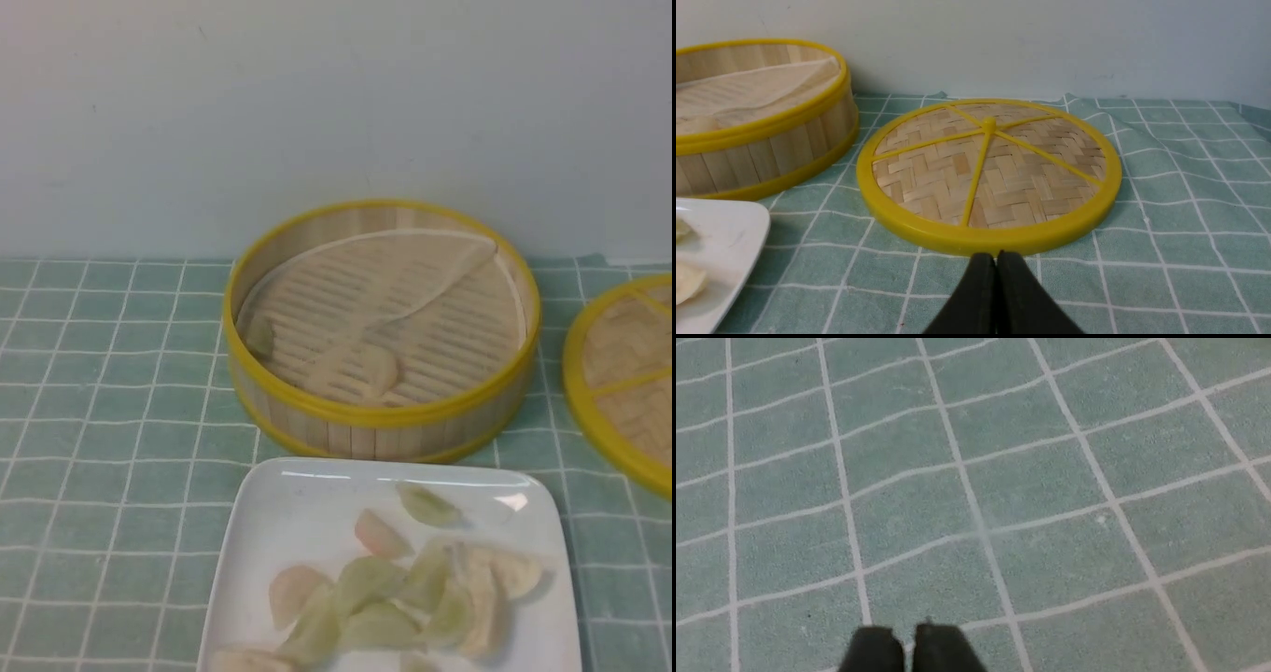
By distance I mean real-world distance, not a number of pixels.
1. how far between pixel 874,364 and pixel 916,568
around 130 millimeters
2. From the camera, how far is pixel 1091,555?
around 306 millimeters
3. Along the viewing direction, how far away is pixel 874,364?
around 407 millimeters
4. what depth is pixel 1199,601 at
around 286 millimeters
